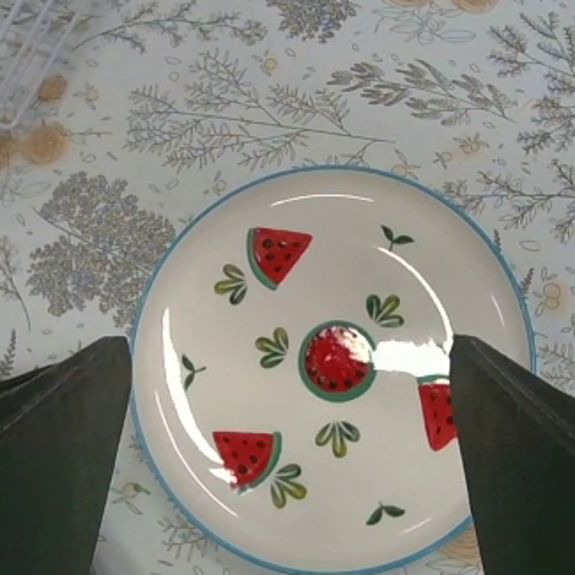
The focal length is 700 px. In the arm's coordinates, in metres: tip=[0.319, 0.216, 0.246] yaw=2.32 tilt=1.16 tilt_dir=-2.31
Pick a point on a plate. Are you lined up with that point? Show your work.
Plate: pixel (303, 310)
Going straight down, the gripper lands at: (371, 419)
Gap right in the picture ≈ -0.034 m
Gap up in the picture ≈ 0.057 m
Picture right, in the arm's axes = (cos(yaw), sin(yaw)) = (cos(2.32), sin(2.32)) = (-0.681, 0.732)
Picture up, in the arm's axes = (-sin(yaw), cos(yaw)) = (-0.732, -0.681)
Move = gap right · picture right + gap up · picture up = -0.034 · (-0.681, 0.732) + 0.057 · (-0.732, -0.681) = (-0.019, -0.064) m
Goal = tip + move = (0.319, 0.216) + (-0.019, -0.064) = (0.300, 0.152) m
Length of the move = √((-0.019)² + (-0.064)²) = 0.067 m
Lined up (within 0.02 m)? 0.067 ≥ 0.02, so no
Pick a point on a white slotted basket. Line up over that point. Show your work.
White slotted basket: pixel (29, 9)
Going straight down, the gripper lands at: (371, 419)
Gap right in the picture ≈ -0.225 m
Gap up in the picture ≈ 0.276 m
Picture right, in the arm's axes = (cos(yaw), sin(yaw)) = (cos(2.32), sin(2.32)) = (-0.681, 0.732)
Picture up, in the arm's axes = (-sin(yaw), cos(yaw)) = (-0.732, -0.681)
Move = gap right · picture right + gap up · picture up = -0.225 · (-0.681, 0.732) + 0.276 · (-0.732, -0.681) = (-0.049, -0.353) m
Goal = tip + move = (0.319, 0.216) + (-0.049, -0.353) = (0.270, -0.137) m
Length of the move = √((-0.049)² + (-0.353)²) = 0.356 m
Lined up to begin with (within 0.02 m)? 0.356 ≥ 0.02, so no
